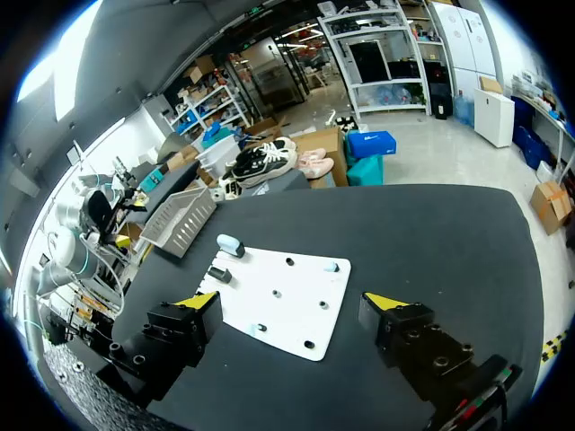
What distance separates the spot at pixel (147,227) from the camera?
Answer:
Around 64.4 centimetres.
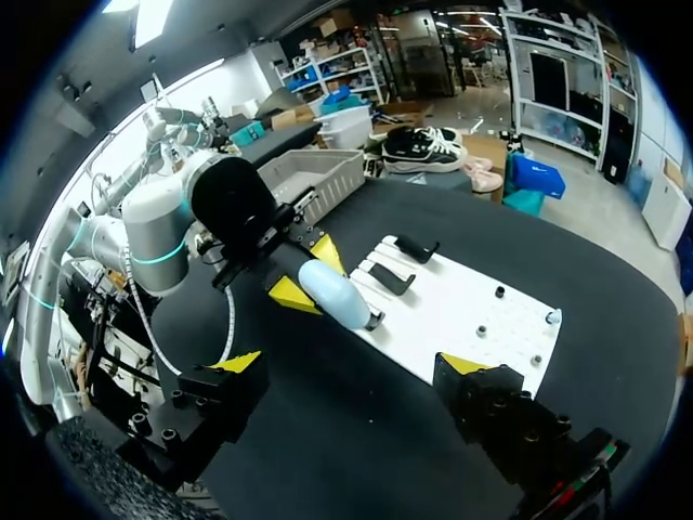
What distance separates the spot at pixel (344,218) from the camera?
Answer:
Around 45.3 centimetres.
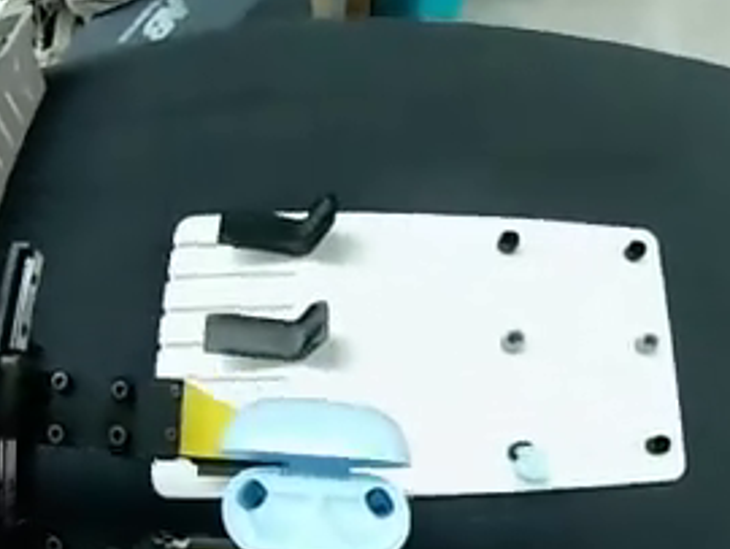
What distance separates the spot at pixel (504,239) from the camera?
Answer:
Around 32.3 centimetres.
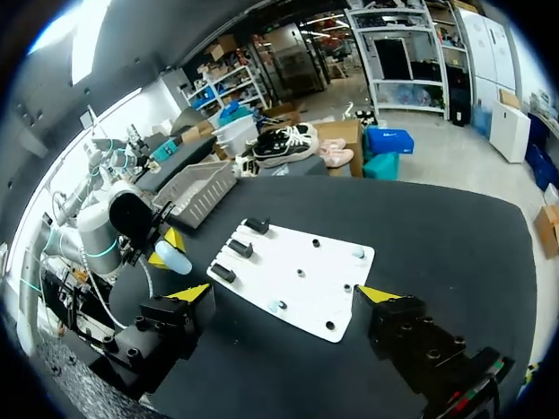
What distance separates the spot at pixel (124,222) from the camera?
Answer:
Around 23.4 centimetres.
